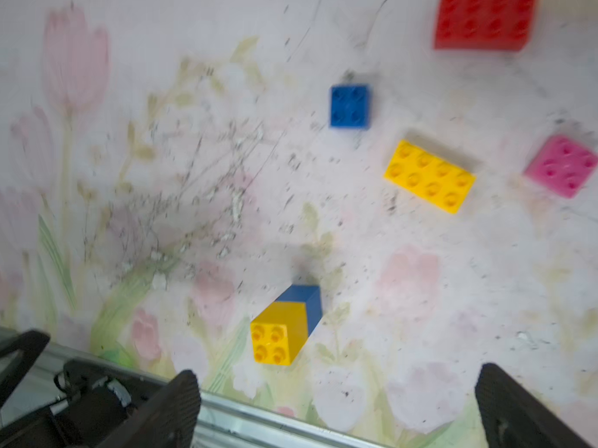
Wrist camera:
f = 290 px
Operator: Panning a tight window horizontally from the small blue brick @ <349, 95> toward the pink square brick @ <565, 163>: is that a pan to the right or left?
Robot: right
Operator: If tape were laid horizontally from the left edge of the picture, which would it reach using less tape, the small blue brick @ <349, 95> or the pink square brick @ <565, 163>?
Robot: the small blue brick
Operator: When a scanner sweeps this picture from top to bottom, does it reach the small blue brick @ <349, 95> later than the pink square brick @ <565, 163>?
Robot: no
